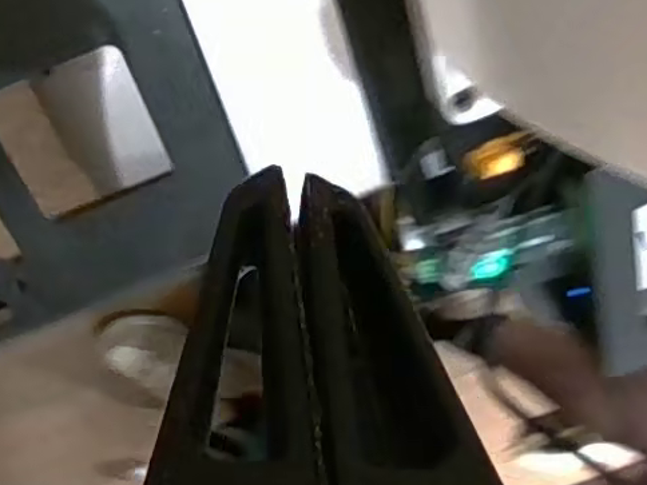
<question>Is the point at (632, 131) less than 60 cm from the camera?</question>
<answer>Yes.</answer>
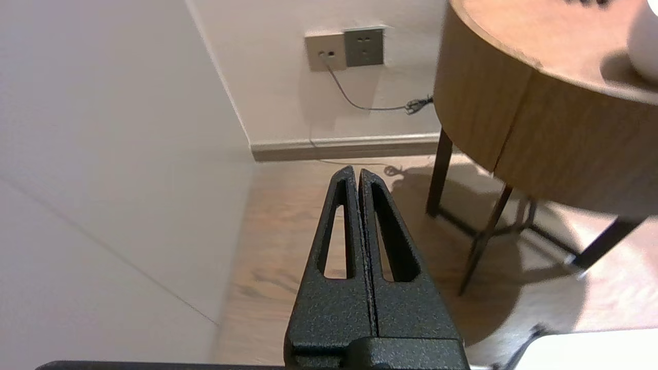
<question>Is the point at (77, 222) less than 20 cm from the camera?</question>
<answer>No.</answer>
